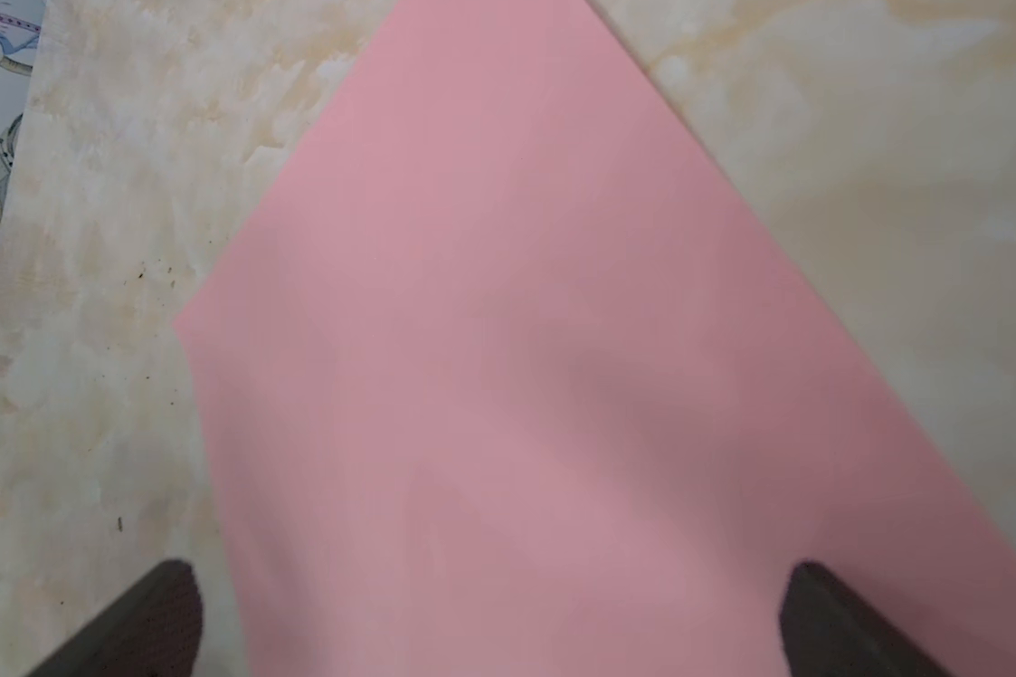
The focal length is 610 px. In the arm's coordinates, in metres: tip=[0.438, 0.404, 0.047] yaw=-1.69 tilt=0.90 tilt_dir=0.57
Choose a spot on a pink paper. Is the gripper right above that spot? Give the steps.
Pink paper: at (549, 414)
Where the gripper would land: (590, 565)
Error right in the image ≈ -0.009 m
Error up in the image ≈ 0.027 m
Image right, in the arm's axes = (cos(yaw), sin(yaw)) = (cos(-1.69), sin(-1.69)) = (-0.119, -0.993)
Image up, in the arm's axes = (-sin(yaw), cos(yaw)) = (0.993, -0.119)
Move = error right · image right + error up · image up = -0.009 · (-0.119, -0.993) + 0.027 · (0.993, -0.119) = (0.028, 0.006) m
New position = tip + move = (0.438, 0.404) + (0.028, 0.006) = (0.466, 0.410) m
Length of the move = √(0.028² + 0.006²) = 0.029 m
Lined up (within 0.02 m)? 0.029 ≥ 0.02, so no
